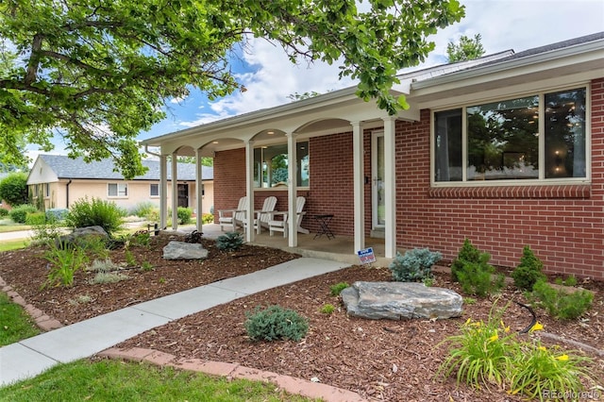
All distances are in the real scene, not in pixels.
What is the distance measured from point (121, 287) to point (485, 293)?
15.9 ft

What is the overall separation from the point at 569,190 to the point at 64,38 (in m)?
7.24

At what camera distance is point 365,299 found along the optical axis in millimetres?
3781

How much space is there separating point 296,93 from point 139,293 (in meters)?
20.9

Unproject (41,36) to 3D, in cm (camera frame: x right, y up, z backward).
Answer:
(-378, 238, -541)

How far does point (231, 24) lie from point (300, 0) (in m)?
2.33

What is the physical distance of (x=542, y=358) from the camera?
2326 millimetres

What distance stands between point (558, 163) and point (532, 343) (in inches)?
123

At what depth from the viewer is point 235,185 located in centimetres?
1209

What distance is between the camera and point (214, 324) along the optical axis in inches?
153

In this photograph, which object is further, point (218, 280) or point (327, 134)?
point (327, 134)

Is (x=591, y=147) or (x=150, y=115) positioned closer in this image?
(x=591, y=147)

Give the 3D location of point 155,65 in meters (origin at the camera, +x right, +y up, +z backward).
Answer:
(-2.44, 2.25, -6.23)

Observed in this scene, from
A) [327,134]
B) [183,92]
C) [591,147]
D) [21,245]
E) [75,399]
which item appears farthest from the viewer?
[21,245]

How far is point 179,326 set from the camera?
3.88 metres

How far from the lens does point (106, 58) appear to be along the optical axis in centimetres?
600

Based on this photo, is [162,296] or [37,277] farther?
[37,277]

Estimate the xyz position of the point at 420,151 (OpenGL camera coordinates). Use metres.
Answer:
(2.00, 0.84, -6.32)

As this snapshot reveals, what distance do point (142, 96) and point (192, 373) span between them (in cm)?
787

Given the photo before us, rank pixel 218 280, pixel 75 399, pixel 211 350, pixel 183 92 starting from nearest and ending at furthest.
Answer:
1. pixel 75 399
2. pixel 211 350
3. pixel 218 280
4. pixel 183 92

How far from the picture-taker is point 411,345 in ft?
9.97

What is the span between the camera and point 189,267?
6.61 meters

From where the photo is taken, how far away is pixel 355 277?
17.7 feet
